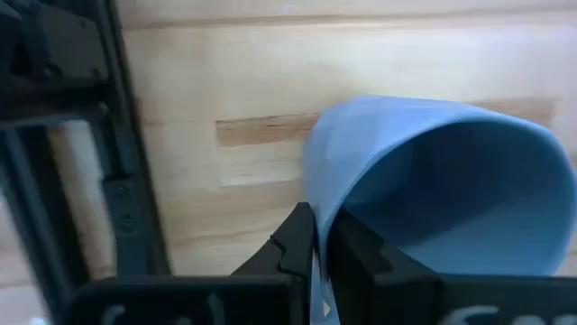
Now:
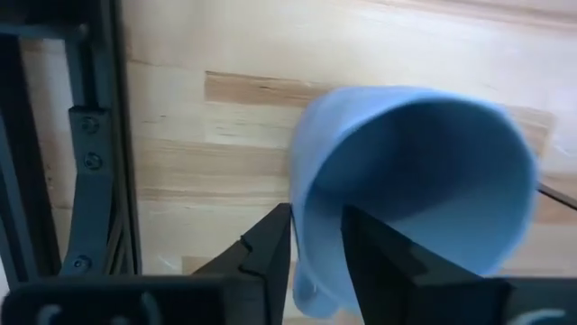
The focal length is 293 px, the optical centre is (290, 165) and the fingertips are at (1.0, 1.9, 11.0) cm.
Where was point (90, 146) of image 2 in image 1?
[123, 210]
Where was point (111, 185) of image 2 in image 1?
[146, 242]
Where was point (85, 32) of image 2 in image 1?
[105, 110]
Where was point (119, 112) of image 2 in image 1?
[143, 175]
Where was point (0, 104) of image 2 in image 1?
[38, 187]
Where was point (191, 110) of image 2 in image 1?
[207, 159]
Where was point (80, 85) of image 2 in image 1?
[106, 157]
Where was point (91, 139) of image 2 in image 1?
[123, 203]
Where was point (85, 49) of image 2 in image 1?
[107, 125]
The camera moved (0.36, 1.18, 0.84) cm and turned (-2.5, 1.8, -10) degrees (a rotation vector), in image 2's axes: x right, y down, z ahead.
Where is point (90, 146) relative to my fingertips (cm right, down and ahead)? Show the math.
Match in image 1: (123, 210)
Lens distortion: small
Without the rotation = (123, 210) rotated by (2.5, -1.8, 10) degrees = (107, 167)
Disparity in y = 167 - 146 = 21 px
Pixels from centre = 167 - 165 = 2 px
Depth = (focal length * move down - pixels from centre * move ahead) / disparity = (293 * 1.18 - 2 * 0.84) / 21 = (345.74 - 1.68) / 21 = 344.06 / 21 = 16.4 cm
Right of the camera: about -11.4 cm
Down from the camera: about -1.1 cm
From the fingertips = (right, down, depth) - fingertips = (-11.4, -1.1, 16.4) - (1.0, 1.9, 11.0) = (-12.4, -3.0, 5.4) cm
Would closing now pinch that exact spot? no
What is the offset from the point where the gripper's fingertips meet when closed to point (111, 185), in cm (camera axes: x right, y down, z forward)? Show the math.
Match in image 1: (146, 242)
Lens distortion: small
Without the rotation = (146, 242) rotated by (2.5, -1.8, 10) degrees = (125, 203)
Disparity in y = 203 - 185 = 18 px
Pixels from centre = 203 - 165 = 38 px
Depth = (focal length * move down - pixels from centre * move ahead) / disparity = (293 * 1.18 - 38 * 0.84) / 18 = (345.74 - 31.92) / 18 = 313.82 / 18 = 17.4 cm
Right of the camera: about -10.8 cm
Down from the camera: about 1.2 cm
From the fingertips = (right, down, depth) - fingertips = (-10.8, 1.2, 17.4) - (1.0, 1.9, 11.0) = (-11.8, -0.7, 6.4) cm
Would closing now pinch that exact spot? no
